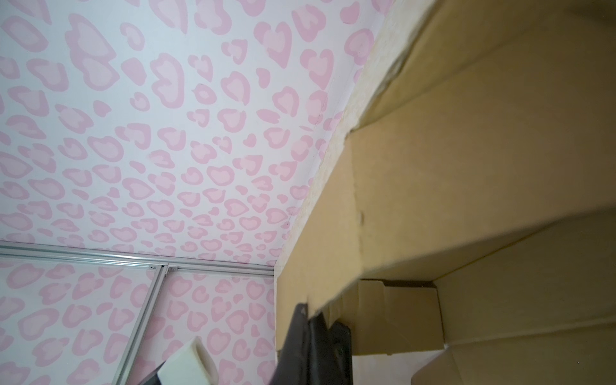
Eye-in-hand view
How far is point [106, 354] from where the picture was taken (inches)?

22.9 in

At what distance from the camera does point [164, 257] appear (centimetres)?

77.4 cm

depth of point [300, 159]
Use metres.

0.589 m

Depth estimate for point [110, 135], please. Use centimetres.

50.1 cm

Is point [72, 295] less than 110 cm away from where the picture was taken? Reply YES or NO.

YES

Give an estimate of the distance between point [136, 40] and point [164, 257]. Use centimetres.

63.9 cm

